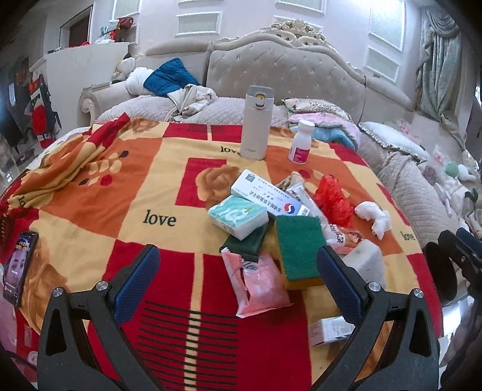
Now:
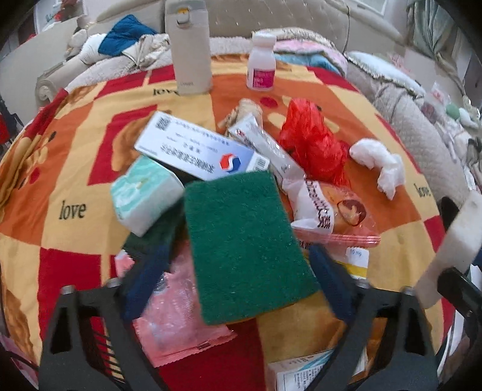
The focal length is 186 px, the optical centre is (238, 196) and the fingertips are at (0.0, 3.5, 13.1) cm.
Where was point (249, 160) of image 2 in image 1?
[299, 208]
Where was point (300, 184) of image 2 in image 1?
[326, 225]
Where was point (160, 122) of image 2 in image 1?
[248, 176]
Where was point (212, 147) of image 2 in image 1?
[280, 198]
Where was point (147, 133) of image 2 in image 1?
[239, 181]
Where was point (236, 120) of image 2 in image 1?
[289, 184]
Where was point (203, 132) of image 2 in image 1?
[274, 188]
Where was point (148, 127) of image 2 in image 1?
[239, 177]
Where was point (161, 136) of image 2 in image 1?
[250, 185]
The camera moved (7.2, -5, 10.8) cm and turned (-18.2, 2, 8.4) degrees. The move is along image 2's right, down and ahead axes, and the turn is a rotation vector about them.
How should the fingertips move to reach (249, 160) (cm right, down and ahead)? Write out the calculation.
Match in image 1: (299, 208)
Lens distortion: too large to triangulate
Depth: about 16.5 cm
Right of the camera = (x - centre x) * depth / focal length = (249 - 238) * 16.5 / 186 = 1.0 cm
Down from the camera = (y - centre y) * depth / focal length = (160 - 196) * 16.5 / 186 = -3.2 cm
Offset = (right, down, depth) - fingertips = (1.0, -3.2, 16.5) - (0.0, 3.5, 13.1) = (1.0, -6.7, 3.4) cm
Between the fingers? no
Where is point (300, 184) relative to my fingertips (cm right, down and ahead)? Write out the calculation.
Match in image 1: (326, 225)
Lens distortion: too large to triangulate
Depth: about 16.6 cm
Right of the camera: about 5.7 cm
Down from the camera: about -1.1 cm
Offset = (right, down, depth) - fingertips = (5.7, -1.1, 16.6) - (0.0, 3.5, 13.1) = (5.7, -4.6, 3.5) cm
Between the fingers? no
